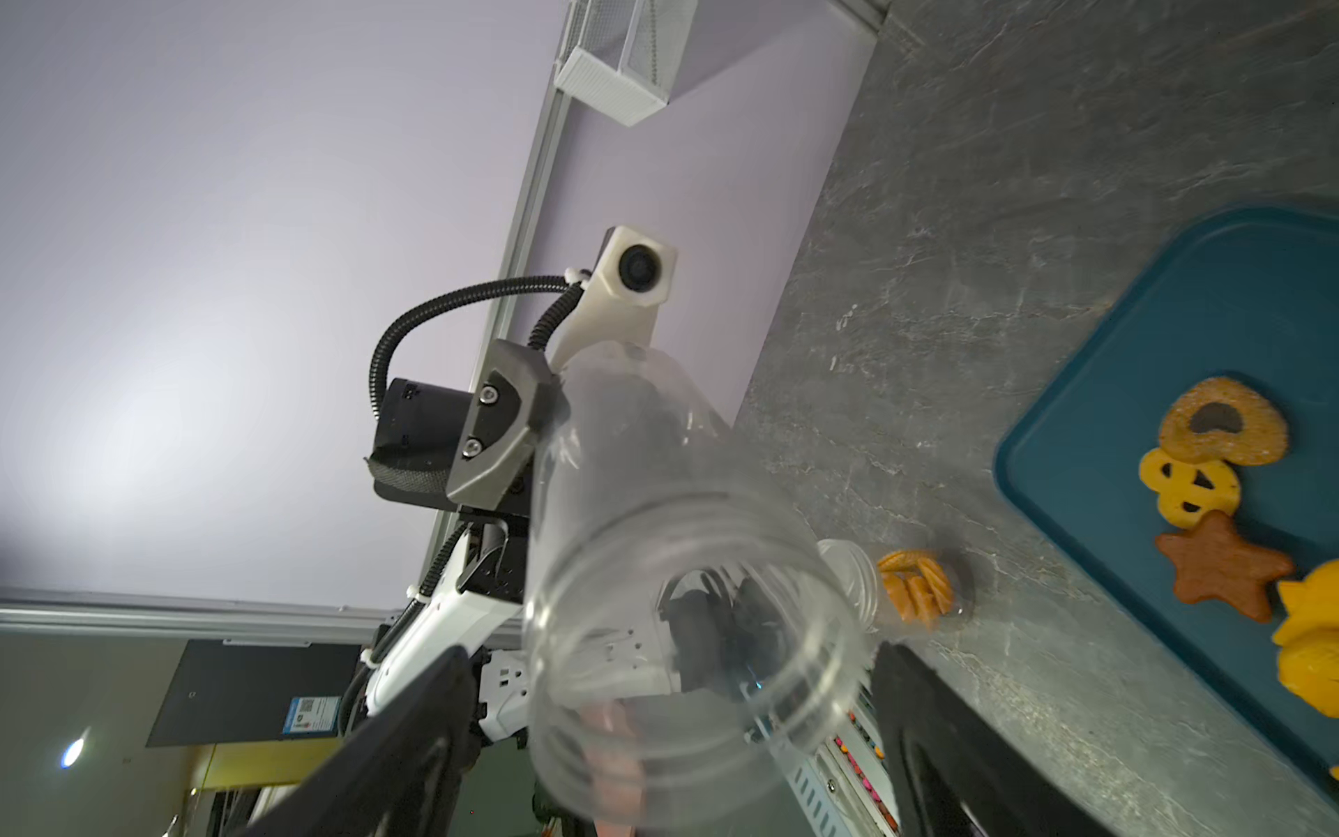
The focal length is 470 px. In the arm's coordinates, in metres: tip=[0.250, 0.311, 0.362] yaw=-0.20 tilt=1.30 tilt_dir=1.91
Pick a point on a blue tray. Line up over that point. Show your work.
Blue tray: at (1229, 306)
Where the gripper would land: (676, 674)
Gap right in the picture ≈ 0.059 m
Gap up in the picture ≈ 0.192 m
Picture right, in the arm's axes = (cos(yaw), sin(yaw)) = (cos(-0.20), sin(-0.20)) = (0.980, -0.199)
Picture up, in the arm's axes = (-sin(yaw), cos(yaw)) = (0.199, 0.980)
Move = gap right × picture right + gap up × picture up = 0.059 × (0.980, -0.199) + 0.192 × (0.199, 0.980) = (0.096, 0.176) m
Target = tip + move = (0.250, 0.311) + (0.096, 0.176) = (0.346, 0.487) m
Distance to move = √(0.096² + 0.176²) = 0.200 m
Lined up already (within 0.02 m)? 0.200 ≥ 0.02, so no
